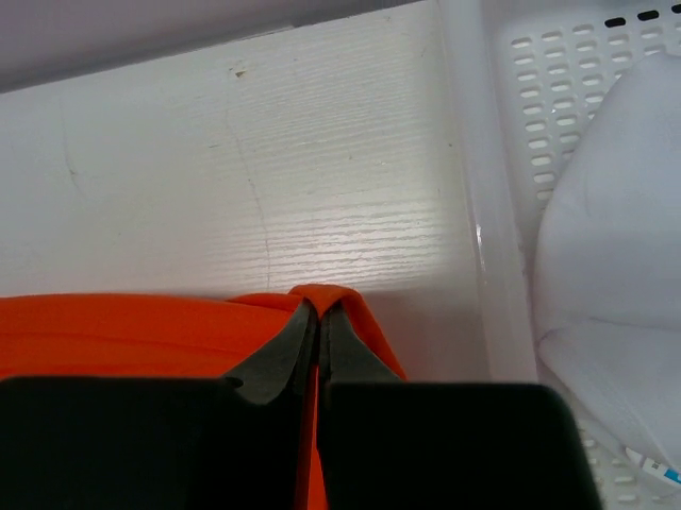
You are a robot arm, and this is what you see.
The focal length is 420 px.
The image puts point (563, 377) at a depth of 16.3 centimeters.
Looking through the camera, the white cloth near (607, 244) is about 15.8 centimeters away.
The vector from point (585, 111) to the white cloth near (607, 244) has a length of 10.0 centimeters.
